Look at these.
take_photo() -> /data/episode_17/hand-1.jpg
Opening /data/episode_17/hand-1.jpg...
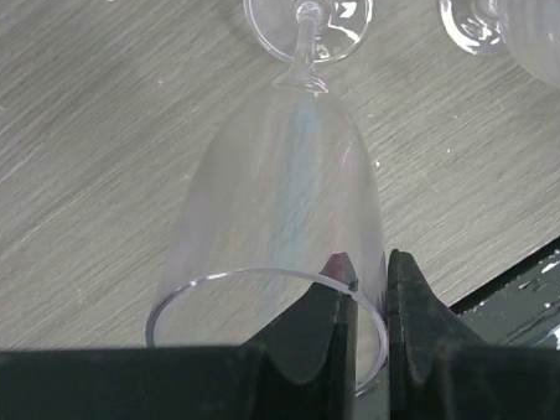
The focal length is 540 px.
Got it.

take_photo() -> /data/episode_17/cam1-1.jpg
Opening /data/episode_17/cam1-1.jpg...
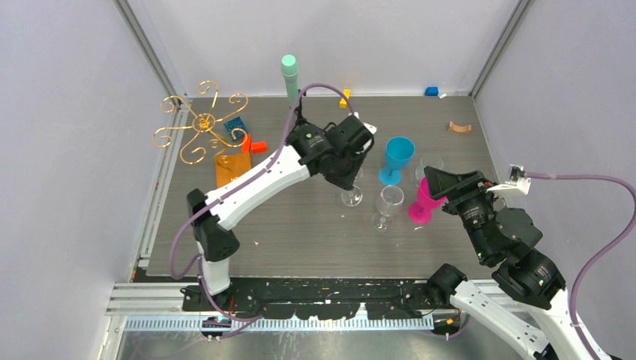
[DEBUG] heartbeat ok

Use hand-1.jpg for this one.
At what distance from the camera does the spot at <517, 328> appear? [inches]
The spot at <517, 328> has a depth from the camera of 15.8 inches.
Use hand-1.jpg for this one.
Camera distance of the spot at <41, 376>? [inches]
The z-distance from the camera to the spot at <41, 376> is 1.5 inches.
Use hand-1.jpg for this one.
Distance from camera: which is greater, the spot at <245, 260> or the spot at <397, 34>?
Between the spot at <245, 260> and the spot at <397, 34>, the one lying at greater depth is the spot at <397, 34>.
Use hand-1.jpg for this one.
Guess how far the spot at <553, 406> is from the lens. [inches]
The z-distance from the camera to the spot at <553, 406> is 1.2 inches.
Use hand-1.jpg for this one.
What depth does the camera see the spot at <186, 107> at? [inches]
The spot at <186, 107> sits 13.8 inches from the camera.
